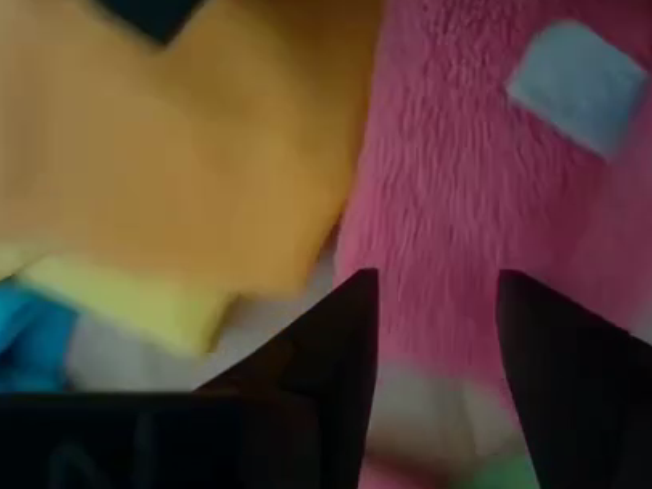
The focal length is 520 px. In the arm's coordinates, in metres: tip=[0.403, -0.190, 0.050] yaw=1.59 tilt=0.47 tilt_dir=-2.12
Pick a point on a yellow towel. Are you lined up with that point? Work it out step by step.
Yellow towel: at (130, 154)
Going straight down, the gripper lands at: (501, 257)
Gap right in the image ~ -0.095 m
Gap up in the image ~ 0.031 m
Image right, in the arm's axes = (cos(yaw), sin(yaw)) = (cos(1.59), sin(1.59)) = (-0.019, 1.000)
Image up, in the arm's axes = (-sin(yaw), cos(yaw)) = (-1.000, -0.019)
Move = gap right * image right + gap up * image up = -0.095 * (-0.019, 1.000) + 0.031 * (-1.000, -0.019) = (-0.029, -0.096) m
Target = tip + move = (0.403, -0.190) + (-0.029, -0.096) = (0.374, -0.286) m
Distance to move = sqrt((-0.029)**2 + (-0.096)**2) = 0.100 m
Lined up (within 0.02 m)? 0.100 >= 0.02, so no
